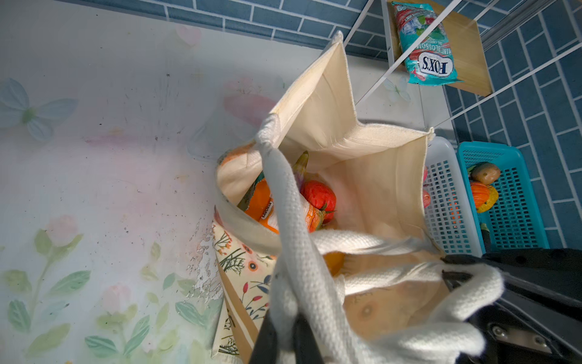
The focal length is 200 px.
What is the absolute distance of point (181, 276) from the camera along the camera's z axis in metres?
0.366

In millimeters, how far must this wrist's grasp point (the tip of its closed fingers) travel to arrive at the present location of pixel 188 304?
339

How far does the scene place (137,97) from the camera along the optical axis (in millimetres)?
399

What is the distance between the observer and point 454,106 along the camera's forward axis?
738 millimetres

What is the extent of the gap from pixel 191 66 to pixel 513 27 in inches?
34.87

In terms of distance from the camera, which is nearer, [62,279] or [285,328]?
[285,328]

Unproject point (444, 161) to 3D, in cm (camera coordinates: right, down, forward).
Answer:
(39.1, -8.5, 49.3)

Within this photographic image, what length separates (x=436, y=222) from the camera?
512 millimetres

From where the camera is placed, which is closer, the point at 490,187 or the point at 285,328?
the point at 285,328

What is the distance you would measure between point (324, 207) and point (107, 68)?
1.571 ft

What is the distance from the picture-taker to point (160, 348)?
13.28 inches

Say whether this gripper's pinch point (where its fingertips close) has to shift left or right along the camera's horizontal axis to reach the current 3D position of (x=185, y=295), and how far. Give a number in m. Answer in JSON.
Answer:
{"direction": "left", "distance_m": 0.174}

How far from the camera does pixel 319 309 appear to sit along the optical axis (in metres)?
0.070

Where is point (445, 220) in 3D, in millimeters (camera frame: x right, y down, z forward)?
(396, 51, 496)

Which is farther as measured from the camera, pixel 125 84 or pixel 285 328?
pixel 125 84

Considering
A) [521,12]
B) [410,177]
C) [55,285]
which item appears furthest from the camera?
[521,12]

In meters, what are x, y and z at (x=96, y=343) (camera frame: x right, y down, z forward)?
(-0.290, 0.209, 0.314)

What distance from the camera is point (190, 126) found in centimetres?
41.9

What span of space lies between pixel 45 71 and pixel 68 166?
171 mm

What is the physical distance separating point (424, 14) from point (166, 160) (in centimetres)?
55.7

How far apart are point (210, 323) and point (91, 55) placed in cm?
52.1

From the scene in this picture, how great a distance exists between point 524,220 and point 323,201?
0.667 metres

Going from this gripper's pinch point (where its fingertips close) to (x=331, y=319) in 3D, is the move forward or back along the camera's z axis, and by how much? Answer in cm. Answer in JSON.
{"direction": "back", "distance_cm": 2.5}

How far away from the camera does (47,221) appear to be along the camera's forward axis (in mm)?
325

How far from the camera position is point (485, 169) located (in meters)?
0.577

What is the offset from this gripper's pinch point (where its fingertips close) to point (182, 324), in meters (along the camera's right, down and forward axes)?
(-0.173, 0.152, 0.260)

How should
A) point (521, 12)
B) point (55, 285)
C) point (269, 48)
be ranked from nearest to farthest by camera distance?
point (55, 285), point (269, 48), point (521, 12)
